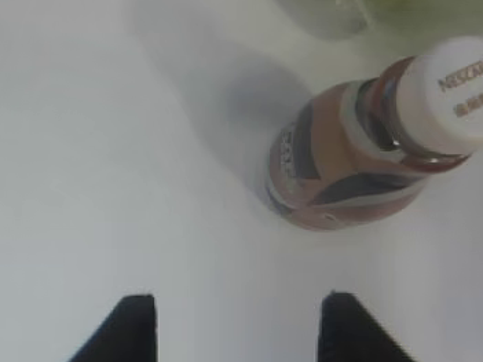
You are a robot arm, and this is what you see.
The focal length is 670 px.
does the tool need to go right to center on the coffee located at column 391, row 139
(yes/no)
yes
How far must you still advance to be level with the coffee located at column 391, row 139 (metres)? Roughly is fine. Number only.
0.10
